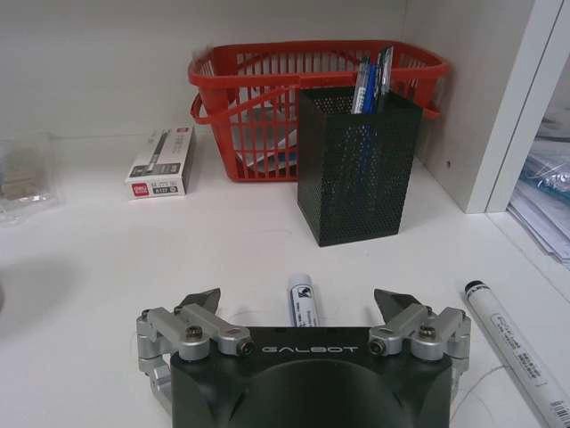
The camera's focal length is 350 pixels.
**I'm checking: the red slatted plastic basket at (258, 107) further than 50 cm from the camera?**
No

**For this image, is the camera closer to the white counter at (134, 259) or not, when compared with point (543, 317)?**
No

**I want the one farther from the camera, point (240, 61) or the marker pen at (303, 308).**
Point (240, 61)

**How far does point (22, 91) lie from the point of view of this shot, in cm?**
About 46.0 cm

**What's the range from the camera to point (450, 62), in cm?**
About 33.0 cm

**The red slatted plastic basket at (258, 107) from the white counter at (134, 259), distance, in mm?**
About 169 mm

